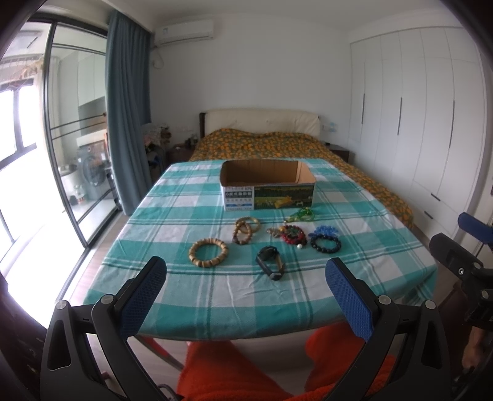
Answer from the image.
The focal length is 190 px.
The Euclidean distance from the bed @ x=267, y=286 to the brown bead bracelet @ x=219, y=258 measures 4.5 inches.
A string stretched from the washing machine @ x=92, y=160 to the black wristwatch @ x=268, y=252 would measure 102.9 inches.
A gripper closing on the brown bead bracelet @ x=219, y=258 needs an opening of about 3.4 inches.
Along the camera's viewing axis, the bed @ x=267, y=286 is 13.1 inches out.
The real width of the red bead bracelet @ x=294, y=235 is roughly 2.3 inches.
